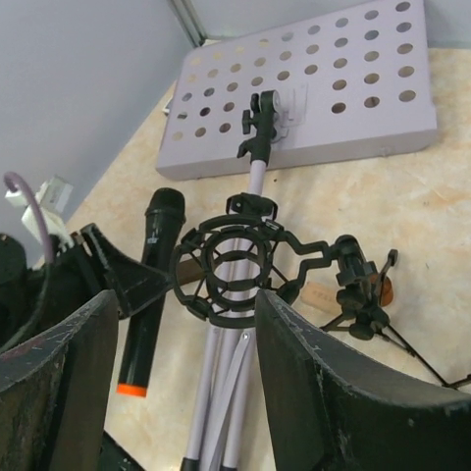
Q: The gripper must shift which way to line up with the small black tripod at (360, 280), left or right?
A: Right.
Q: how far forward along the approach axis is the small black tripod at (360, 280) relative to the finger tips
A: Around 9.1 centimeters.
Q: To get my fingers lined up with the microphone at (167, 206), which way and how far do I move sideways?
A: 3.0 centimeters to the left.
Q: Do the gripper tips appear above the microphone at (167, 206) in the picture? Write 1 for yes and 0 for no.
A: 0.
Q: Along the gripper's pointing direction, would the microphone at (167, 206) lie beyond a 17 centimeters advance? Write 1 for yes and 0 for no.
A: 1
